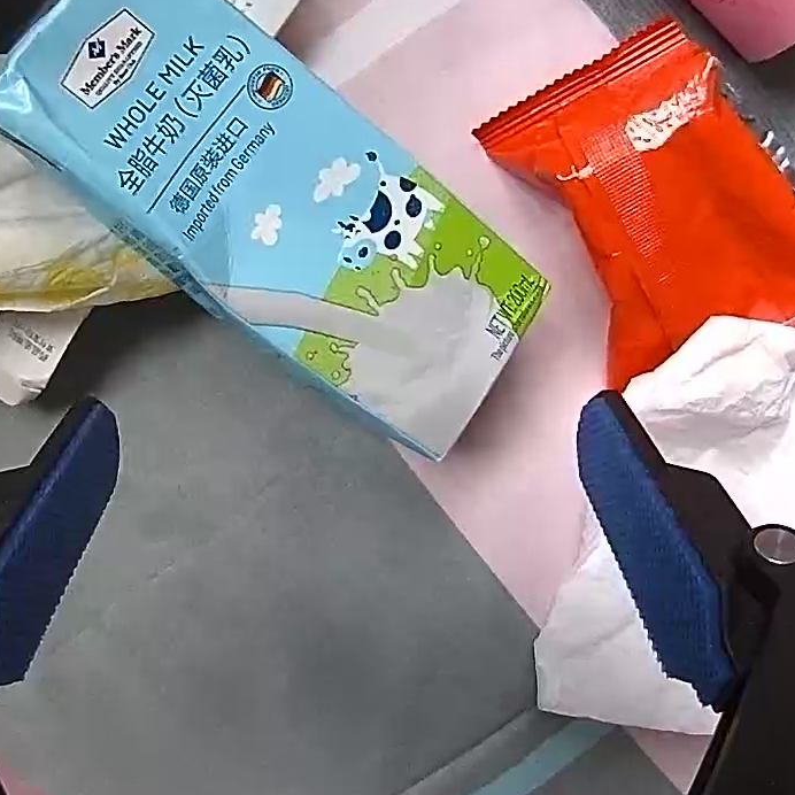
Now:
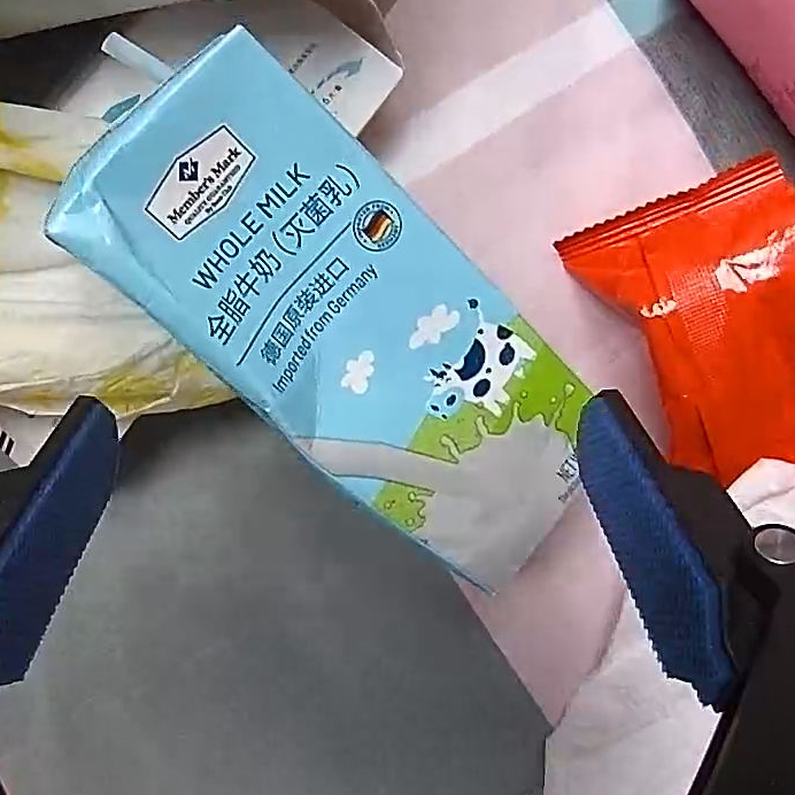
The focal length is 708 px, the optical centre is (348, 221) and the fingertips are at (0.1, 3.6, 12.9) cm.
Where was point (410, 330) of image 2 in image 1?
[313, 183]
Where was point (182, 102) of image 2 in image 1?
out of view
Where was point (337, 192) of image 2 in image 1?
[230, 59]
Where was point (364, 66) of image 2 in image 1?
out of view
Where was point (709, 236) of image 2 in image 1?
[618, 101]
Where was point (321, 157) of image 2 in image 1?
[213, 30]
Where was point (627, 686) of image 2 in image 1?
[613, 577]
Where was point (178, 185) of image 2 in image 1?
[88, 62]
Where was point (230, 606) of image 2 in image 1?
[187, 513]
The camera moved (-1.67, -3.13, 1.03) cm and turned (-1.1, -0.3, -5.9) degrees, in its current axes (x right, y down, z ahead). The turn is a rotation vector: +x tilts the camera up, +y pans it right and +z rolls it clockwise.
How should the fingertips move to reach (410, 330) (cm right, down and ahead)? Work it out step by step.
Match in image 1: (313, 183)
Lens distortion: small
Without the rotation = (313, 183) rotated by (1.1, 0.3, 5.9) degrees = (321, 166)
Shift in y = 166 − 330 = -164 px
Pixels from centre = 166 − 221 = -55 px
Depth = (focal length × move down − pixels from centre × move ahead) / shift = (708 × (-3.13) − (-55) × 1.03) / (-164) = (-2216.04 − (-56.65)) / (-164) = -2159.39 / (-164) = 13.2 cm
Right of the camera = (x − centre x) × depth / focal length = (410 − 348) × 13.2 / 708 = 1.2 cm
Down from the camera = (y − centre y) × depth / focal length = (330 − 221) × 13.2 / 708 = 2.0 cm
From the fingertips = (right, down, depth) − fingertips = (1.2, 2.0, 13.2) − (0.1, 3.6, 12.9) = (1.1, -1.6, 0.3) cm
Between the fingers? maybe
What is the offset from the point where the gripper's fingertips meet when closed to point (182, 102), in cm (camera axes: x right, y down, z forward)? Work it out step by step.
Match in image 1: out of view, so can't triangulate
Depth ≈ 11.2 cm
Right of the camera = (x − centre x) × depth / focal length = (182 − 348) × 11.2 / 708 = -2.6 cm
Down from the camera = (y − centre y) × depth / focal length = (102 − 221) × 11.2 / 708 = -1.9 cm
From the fingertips = (right, down, depth) − fingertips = (-2.6, -1.9, 11.2) − (0.1, 3.6, 12.9) = (-2.7, -5.5, -1.7) cm
Between the fingers? no
